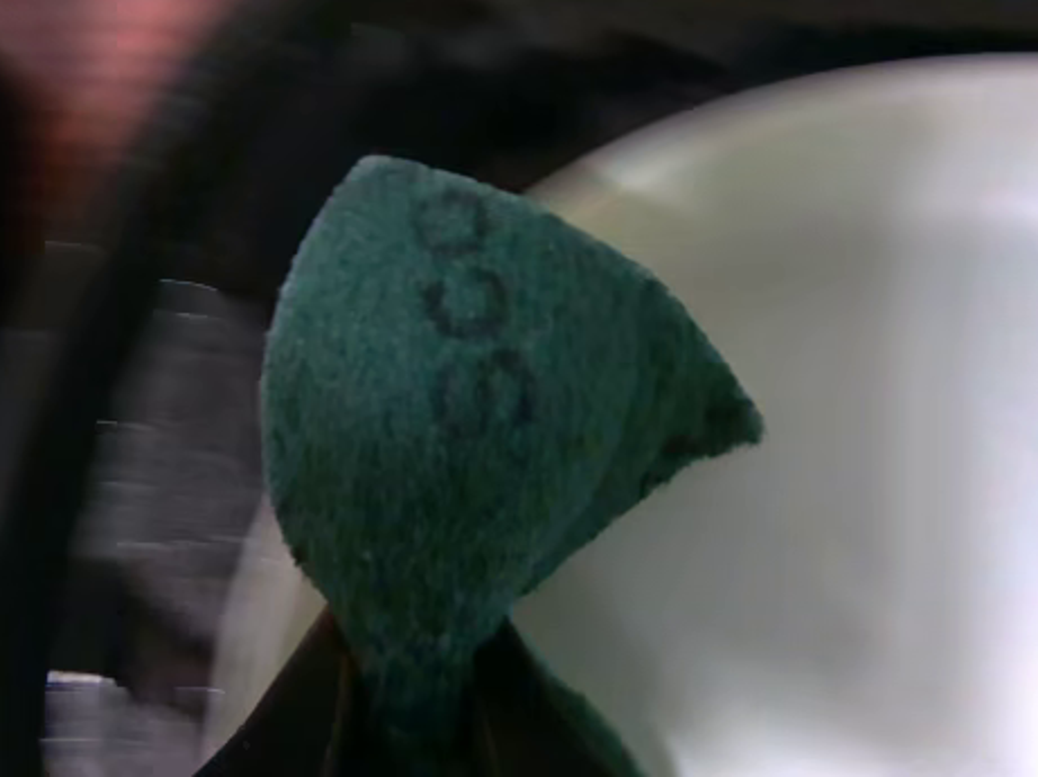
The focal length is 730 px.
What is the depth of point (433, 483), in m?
0.07
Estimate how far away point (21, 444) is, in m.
0.14
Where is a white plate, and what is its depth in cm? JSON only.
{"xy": [843, 618], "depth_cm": 10.6}
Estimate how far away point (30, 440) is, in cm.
13.7
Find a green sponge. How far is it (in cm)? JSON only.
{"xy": [498, 390], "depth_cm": 7.4}
